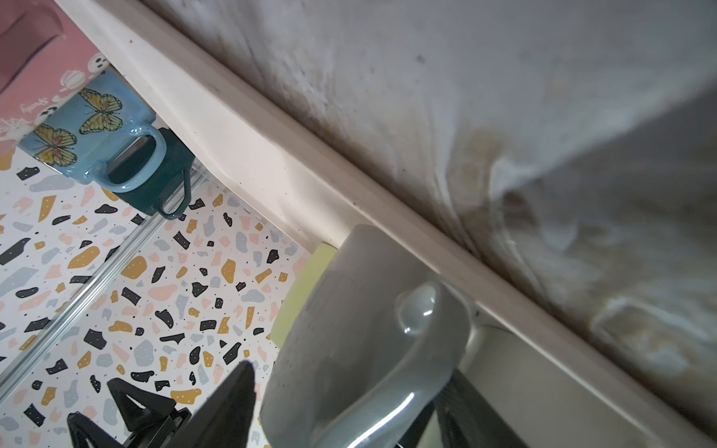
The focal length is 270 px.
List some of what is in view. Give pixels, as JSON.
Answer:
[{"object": "grey mug", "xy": [361, 335]}]

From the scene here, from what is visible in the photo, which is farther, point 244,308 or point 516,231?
point 244,308

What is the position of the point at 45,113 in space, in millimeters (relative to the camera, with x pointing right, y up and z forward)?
(-260, 86, 209)

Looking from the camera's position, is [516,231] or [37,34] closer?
[516,231]

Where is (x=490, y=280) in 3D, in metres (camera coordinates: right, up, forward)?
(0.045, -0.018, 0.095)

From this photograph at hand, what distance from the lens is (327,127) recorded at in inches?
3.75

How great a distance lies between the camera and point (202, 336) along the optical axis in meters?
0.724

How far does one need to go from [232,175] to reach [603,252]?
342mm

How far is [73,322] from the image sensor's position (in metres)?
0.672

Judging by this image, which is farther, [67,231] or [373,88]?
[67,231]

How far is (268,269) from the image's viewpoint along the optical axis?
0.780 metres

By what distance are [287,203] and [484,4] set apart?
0.747 ft

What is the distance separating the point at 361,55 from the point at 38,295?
0.912 metres

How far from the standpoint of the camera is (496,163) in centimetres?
6.3

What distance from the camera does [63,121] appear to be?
0.256m

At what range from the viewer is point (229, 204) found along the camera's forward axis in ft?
2.621

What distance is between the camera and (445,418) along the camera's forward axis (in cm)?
8.7

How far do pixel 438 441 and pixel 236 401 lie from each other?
0.108 m
